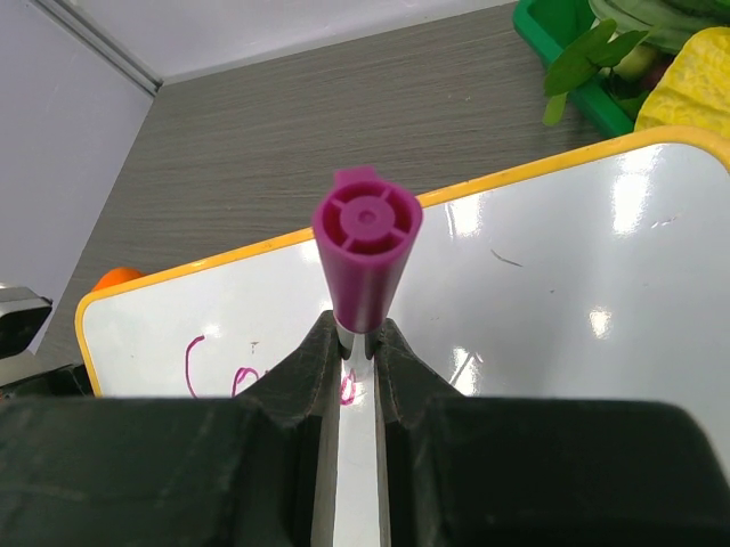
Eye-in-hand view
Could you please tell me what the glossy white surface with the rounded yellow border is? It appears to be a whiteboard.
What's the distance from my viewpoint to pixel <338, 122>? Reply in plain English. Pixel <338, 122> is at a depth of 481 mm.
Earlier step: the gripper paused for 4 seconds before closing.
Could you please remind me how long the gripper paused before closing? 4 seconds.
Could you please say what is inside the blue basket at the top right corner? The basket is actually green, and it holds what look like vegetables or fruit, including some long green ones.
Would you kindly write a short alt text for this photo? A dark two-fingered gripper holds a purple marker over a whiteboard lying on a grey wood-grain surface.
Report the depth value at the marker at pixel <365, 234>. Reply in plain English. From the viewpoint of this photo, the marker at pixel <365, 234> is 59 mm away.
